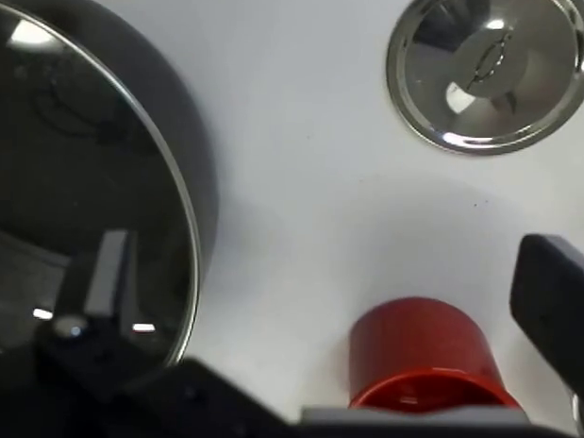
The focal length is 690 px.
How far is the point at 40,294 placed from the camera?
42.5cm

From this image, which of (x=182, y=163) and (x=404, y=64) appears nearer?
(x=182, y=163)

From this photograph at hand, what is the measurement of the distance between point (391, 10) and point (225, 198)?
0.142 metres

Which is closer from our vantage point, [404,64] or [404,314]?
[404,64]

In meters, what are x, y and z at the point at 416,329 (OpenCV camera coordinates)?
(0.066, 0.059, 0.392)

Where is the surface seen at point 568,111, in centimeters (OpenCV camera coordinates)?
(14.1, -5.6, 37.8)

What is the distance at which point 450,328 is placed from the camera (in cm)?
39.9

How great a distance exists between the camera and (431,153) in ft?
1.296

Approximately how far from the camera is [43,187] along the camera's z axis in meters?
0.409

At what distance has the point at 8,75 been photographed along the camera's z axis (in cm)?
37.5

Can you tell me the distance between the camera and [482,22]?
36.6 centimetres

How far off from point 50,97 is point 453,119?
22.4cm

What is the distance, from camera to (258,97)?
390mm

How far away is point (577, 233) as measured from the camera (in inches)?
15.99

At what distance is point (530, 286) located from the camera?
0.165 metres

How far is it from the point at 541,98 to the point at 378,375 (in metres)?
0.166

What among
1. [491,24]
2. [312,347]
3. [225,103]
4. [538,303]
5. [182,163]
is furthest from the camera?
[312,347]

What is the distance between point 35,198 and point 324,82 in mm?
190

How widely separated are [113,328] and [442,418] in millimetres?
53

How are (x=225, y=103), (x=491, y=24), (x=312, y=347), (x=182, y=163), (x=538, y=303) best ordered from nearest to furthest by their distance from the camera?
(x=538, y=303) → (x=182, y=163) → (x=491, y=24) → (x=225, y=103) → (x=312, y=347)

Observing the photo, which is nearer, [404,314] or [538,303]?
[538,303]

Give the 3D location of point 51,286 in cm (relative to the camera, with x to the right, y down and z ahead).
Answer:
(-15.2, 4.3, 42.6)

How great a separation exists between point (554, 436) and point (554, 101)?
1.003 feet
